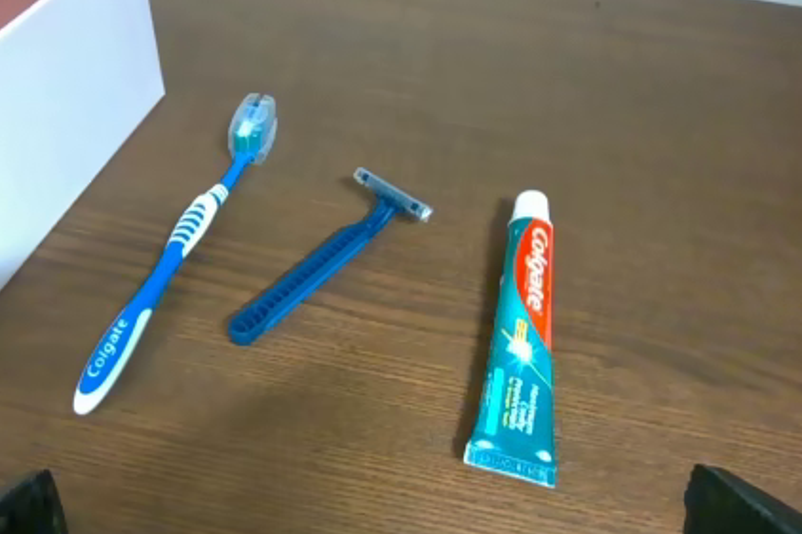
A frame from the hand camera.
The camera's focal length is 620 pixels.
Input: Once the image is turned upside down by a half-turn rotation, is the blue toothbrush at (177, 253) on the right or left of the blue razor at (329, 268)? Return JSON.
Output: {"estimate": "right"}
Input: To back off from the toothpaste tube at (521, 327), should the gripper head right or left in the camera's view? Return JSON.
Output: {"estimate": "left"}
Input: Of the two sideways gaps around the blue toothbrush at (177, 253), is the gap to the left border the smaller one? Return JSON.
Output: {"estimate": "yes"}
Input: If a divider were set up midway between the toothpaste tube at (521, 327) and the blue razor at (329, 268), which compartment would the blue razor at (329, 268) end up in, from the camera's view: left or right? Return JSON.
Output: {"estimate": "left"}
